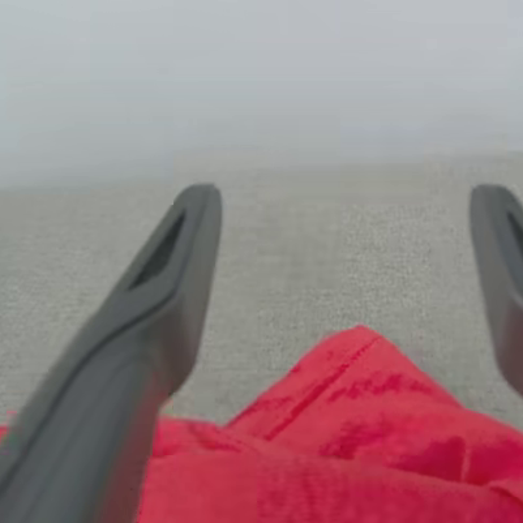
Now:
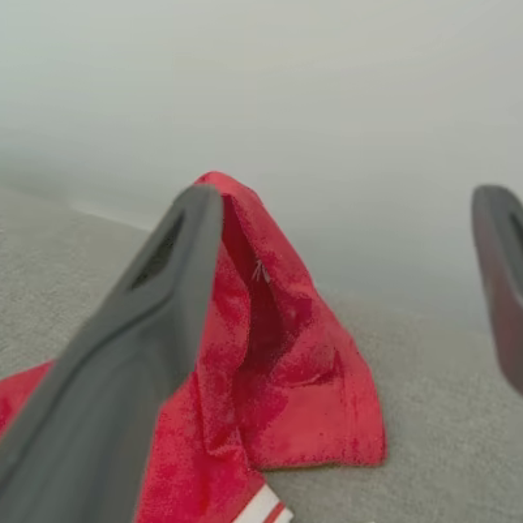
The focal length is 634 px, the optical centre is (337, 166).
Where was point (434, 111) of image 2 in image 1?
[227, 21]
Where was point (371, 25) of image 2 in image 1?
out of view
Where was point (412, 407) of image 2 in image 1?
[244, 196]
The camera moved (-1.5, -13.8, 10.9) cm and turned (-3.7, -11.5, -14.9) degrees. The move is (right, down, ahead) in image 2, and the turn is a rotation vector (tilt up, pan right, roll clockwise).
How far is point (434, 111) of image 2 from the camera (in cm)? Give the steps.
In image 1: (227, 21)
Lens distortion: small
Without the rotation = (227, 21) rotated by (3.7, 11.5, 14.9) degrees = (400, -28)
Parallax in y = -28 - 111 = -139 px
Pixels from centre = -28 - 166 = -194 px
Depth = (focal length * move down - pixels from centre * move ahead) / parallax = (634 * (-13.8) - (-194) * 10.9) / (-139) = (-8749.2 - (-2114.6)) / (-139) = -6634.6 / (-139) = 47.7 cm
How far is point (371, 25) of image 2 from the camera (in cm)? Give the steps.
In image 1: out of view, so can't triangulate
Depth ~ 45.9 cm
